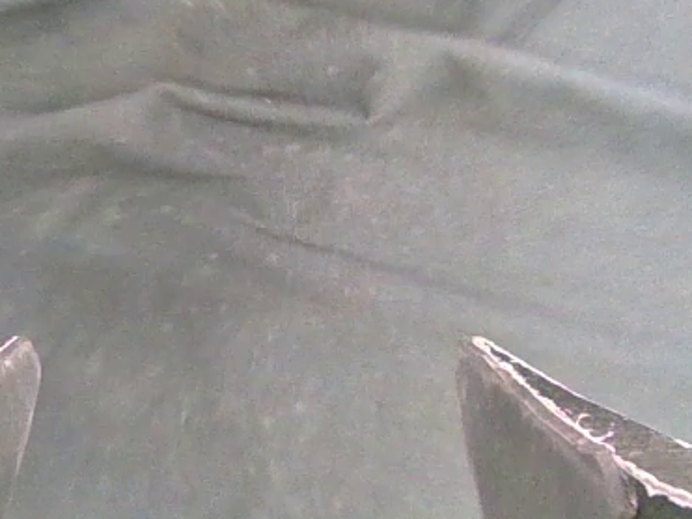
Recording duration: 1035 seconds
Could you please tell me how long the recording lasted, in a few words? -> 1035 seconds
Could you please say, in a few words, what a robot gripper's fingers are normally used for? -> Grasping and holding objects
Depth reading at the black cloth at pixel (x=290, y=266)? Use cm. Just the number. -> 24.4
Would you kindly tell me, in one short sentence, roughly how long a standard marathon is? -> A standard marathon is about 42.2 kilometres long.
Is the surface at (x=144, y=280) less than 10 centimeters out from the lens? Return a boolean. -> false
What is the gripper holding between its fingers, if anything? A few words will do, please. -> Nothing at all
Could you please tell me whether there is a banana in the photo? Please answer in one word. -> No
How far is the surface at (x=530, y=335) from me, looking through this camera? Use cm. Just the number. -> 28.1
